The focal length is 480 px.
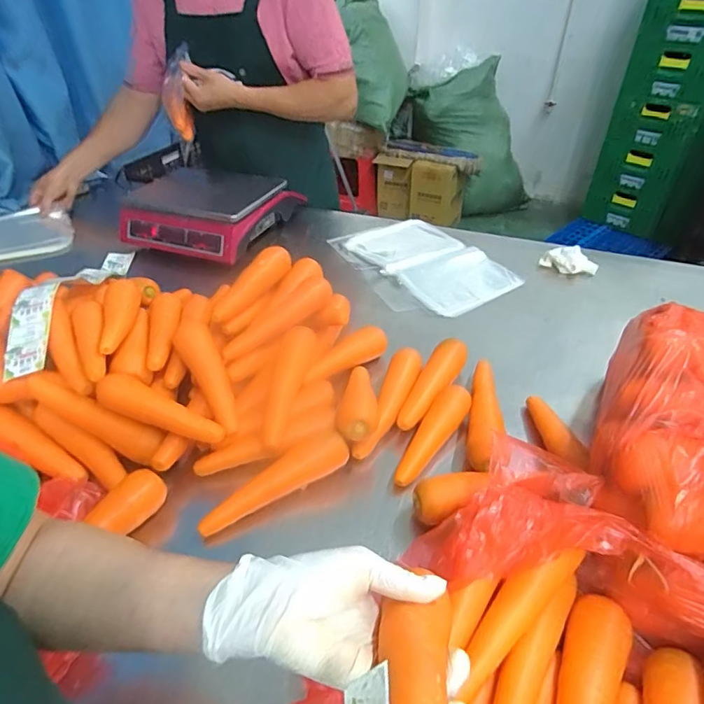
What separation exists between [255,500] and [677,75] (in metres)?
2.74

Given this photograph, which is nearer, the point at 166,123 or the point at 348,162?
the point at 166,123

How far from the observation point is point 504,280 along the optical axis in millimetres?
922

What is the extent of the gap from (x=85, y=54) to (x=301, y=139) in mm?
661

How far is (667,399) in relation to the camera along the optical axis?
1.493 feet

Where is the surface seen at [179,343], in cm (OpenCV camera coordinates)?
(-22.6, -1.1, 63.4)

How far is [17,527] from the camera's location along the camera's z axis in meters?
0.31

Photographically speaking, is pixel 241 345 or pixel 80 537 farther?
pixel 241 345

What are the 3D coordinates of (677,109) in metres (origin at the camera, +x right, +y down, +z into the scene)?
(1.470, -1.097, 2.189)

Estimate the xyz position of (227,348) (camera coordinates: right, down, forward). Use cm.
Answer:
(-16.7, -0.4, 64.6)

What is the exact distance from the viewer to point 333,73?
1053 mm

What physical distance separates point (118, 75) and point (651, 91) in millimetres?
2346

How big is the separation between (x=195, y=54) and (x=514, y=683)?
1216mm

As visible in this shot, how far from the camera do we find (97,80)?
130.7 centimetres

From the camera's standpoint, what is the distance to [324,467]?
550 millimetres

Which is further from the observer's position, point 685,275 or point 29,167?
point 29,167

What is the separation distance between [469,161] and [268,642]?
2665mm

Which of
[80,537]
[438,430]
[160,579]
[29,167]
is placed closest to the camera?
[160,579]

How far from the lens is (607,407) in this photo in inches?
19.80

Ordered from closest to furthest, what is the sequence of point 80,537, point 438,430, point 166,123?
point 80,537, point 438,430, point 166,123

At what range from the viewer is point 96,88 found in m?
1.32

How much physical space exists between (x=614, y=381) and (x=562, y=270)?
481 millimetres

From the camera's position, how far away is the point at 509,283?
91.9cm
